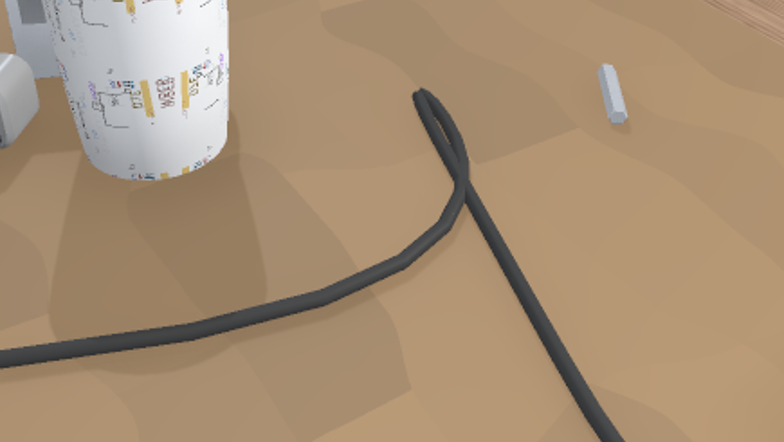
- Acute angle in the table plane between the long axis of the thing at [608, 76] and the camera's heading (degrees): 2°
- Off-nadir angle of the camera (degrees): 50°
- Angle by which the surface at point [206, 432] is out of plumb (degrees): 90°
